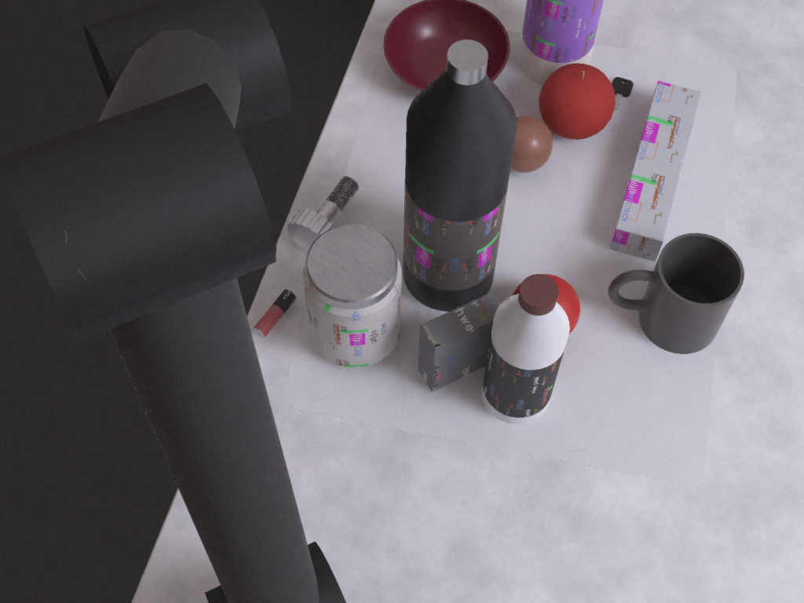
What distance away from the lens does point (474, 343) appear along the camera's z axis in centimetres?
102.4

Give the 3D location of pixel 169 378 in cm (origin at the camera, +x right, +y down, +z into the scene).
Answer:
(-10.8, 3.6, 54.1)

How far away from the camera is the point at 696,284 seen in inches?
43.80

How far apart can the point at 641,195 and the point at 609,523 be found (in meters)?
0.322

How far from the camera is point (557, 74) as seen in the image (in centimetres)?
117.0

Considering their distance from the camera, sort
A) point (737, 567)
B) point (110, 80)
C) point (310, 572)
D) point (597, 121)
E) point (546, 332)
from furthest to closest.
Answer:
point (597, 121)
point (737, 567)
point (546, 332)
point (310, 572)
point (110, 80)

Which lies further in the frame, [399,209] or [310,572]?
[399,209]

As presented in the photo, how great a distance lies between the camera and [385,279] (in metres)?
0.983

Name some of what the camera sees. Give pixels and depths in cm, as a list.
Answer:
- bolt (324, 216): 112.1 cm
- bowl (433, 35): 126.6 cm

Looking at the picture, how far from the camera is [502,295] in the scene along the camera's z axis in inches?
44.03

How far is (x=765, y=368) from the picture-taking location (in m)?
1.084

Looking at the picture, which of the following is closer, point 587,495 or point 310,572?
point 310,572

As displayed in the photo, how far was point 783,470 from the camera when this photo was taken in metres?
1.035

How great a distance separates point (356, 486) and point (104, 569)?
72.9 centimetres

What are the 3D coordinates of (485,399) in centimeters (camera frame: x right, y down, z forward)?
(7.5, 8.8, 105.3)

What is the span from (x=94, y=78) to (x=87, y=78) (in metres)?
0.012

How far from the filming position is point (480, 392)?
42.06 inches

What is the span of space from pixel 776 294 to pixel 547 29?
34.5 cm
